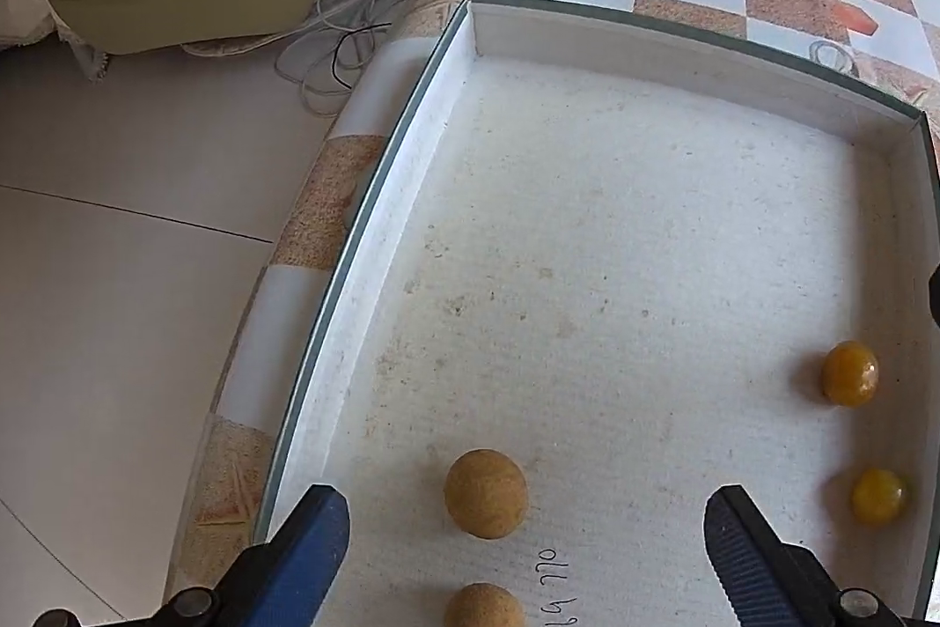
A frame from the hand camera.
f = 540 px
**With y growing downward, would a filter keeping objects whose y is greater than the y of the round brown fruit at column 488, row 497 keep the yellow fruit at column 850, row 366?**
no

**Suppose a calibration error shifted a marker from the yellow fruit at column 850, row 366 to the round brown fruit at column 488, row 497. In which direction is the shift, left or right?**
left

**A list of the two items meant to run from right to left was accidentally written left to right. Which item heads that mistaken list, the yellow fruit at column 850, row 366 or the round brown fruit at column 488, row 497?**
the round brown fruit

**Would cropping away the right half of the photo leave the part of the shallow white tray at column 620, row 231 in it?**
no

**If the photo were rotated 90 degrees clockwise, which would be further left: the yellow fruit at column 850, row 366 or the round brown fruit at column 488, row 497?**
the round brown fruit

